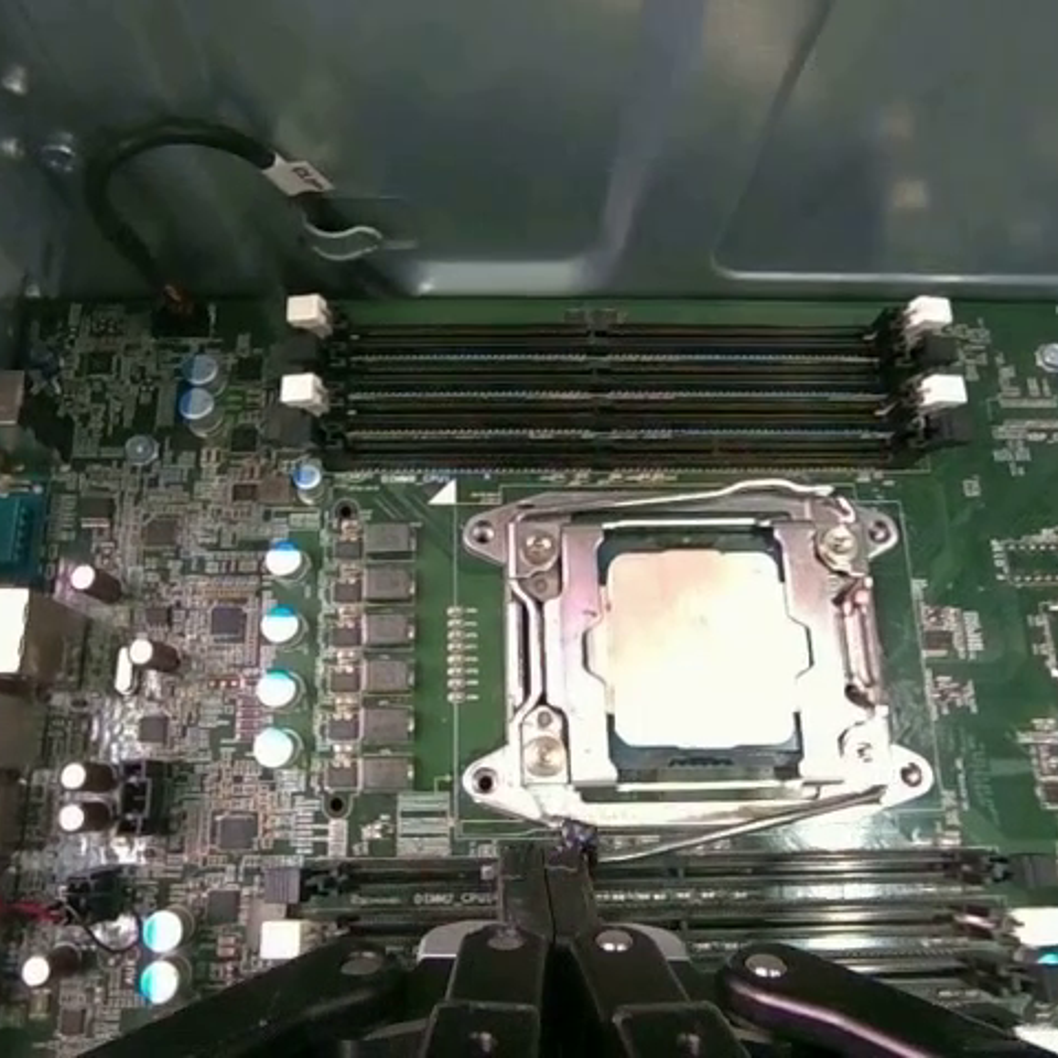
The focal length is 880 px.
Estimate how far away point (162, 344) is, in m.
0.220
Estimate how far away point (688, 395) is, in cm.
21.8
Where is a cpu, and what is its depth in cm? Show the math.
Position in the image: (704, 651)
Opposite edges: (589, 649), (810, 649)
Apparent size = 810 - 589 = 221 px
True size ≈ 5.0 cm
Distance from the camera = focal length * true size / apparent size = 880 * 5.0 / 221 = 19.9 cm
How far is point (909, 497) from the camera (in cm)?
21.4
